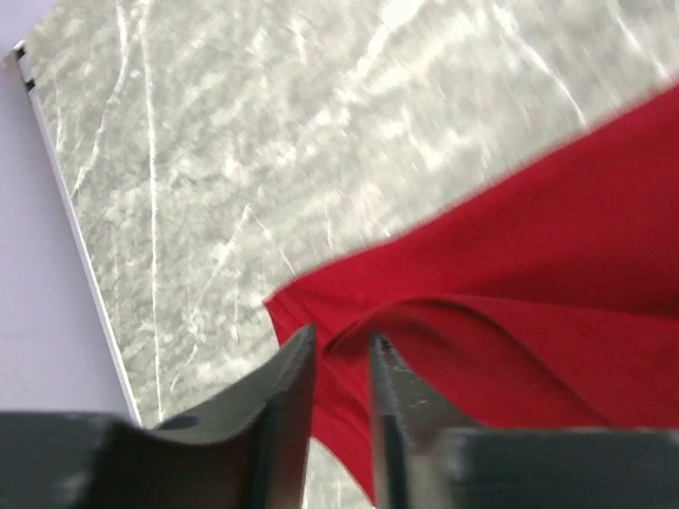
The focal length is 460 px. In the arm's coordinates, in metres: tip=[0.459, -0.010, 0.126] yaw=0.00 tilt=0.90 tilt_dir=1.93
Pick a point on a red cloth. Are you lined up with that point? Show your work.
Red cloth: at (570, 296)
Where the gripper would land if it went straight down: (427, 311)
Error right in the image ≈ 0.067 m
Error up in the image ≈ 0.010 m
Image right, in the arm's axes = (cos(yaw), sin(yaw)) = (cos(0.00), sin(0.00)) = (1.000, 0.000)
Image up, in the arm's axes = (-sin(yaw), cos(yaw)) = (0.000, 1.000)
Move = error right × image right + error up × image up = 0.067 × (1.000, 0.000) + 0.010 × (0.000, 1.000) = (0.067, 0.010) m
Target = tip + move = (0.459, -0.010) + (0.067, 0.010) = (0.526, 0.000) m
Distance to move = √(0.067² + 0.010²) = 0.068 m
Lined up (within 0.02 m)? 0.068 ≥ 0.02, so no
